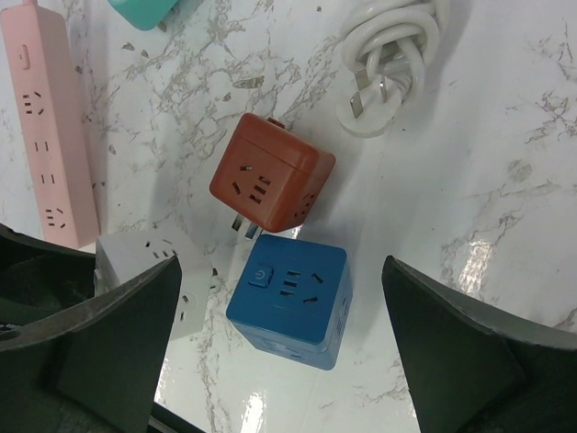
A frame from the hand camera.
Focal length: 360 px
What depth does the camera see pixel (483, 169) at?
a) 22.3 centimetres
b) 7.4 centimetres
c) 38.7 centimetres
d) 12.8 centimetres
a

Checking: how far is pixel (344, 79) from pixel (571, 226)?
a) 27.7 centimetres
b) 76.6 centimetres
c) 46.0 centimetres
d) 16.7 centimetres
d

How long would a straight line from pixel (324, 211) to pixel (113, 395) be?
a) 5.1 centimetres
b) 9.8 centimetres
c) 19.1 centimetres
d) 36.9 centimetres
c

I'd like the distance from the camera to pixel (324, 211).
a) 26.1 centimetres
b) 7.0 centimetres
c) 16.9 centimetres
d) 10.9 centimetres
a

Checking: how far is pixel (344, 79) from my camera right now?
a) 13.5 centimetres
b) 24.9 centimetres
b

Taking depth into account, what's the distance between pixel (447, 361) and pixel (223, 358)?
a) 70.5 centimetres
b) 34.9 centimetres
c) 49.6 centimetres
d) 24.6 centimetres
d

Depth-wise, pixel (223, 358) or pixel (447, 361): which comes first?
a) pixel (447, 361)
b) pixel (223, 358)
a

